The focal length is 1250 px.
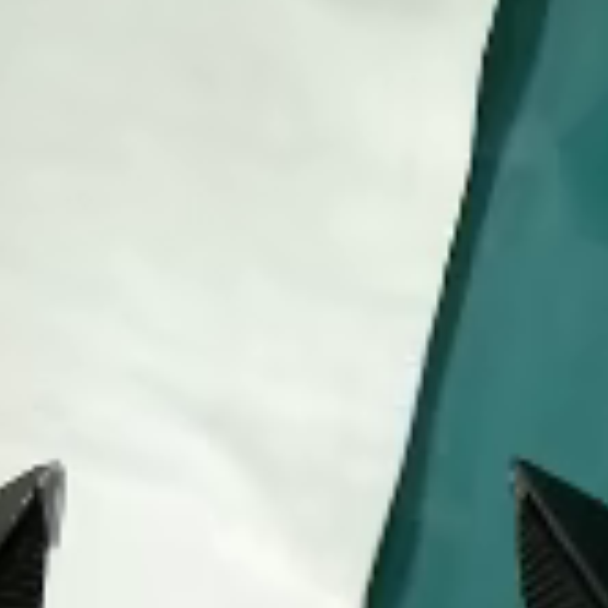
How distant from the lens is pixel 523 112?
295 millimetres

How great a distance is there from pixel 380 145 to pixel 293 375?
0.07 metres

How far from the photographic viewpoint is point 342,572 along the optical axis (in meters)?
0.34

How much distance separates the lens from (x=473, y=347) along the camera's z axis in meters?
0.31

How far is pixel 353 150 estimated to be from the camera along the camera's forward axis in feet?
1.00

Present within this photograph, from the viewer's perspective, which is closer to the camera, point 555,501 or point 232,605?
point 555,501

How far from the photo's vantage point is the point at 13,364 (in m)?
0.35

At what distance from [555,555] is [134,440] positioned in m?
0.21

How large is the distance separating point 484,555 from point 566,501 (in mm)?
179

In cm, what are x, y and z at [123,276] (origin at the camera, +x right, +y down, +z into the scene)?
(-4.8, -0.7, 33.3)

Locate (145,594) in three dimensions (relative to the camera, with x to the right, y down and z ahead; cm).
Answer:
(-4.6, 8.4, 36.0)

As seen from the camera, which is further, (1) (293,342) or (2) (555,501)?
(1) (293,342)

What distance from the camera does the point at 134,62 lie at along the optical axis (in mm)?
313

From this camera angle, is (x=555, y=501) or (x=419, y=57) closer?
(x=555, y=501)

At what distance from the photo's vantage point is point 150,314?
33.4 centimetres

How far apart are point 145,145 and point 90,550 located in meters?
0.12

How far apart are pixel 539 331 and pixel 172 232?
3.78 inches

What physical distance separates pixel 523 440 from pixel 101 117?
0.442 ft

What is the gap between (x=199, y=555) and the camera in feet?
1.15

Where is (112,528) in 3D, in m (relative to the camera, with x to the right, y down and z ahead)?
(-0.055, 0.065, 0.358)

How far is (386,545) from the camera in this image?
1.102ft
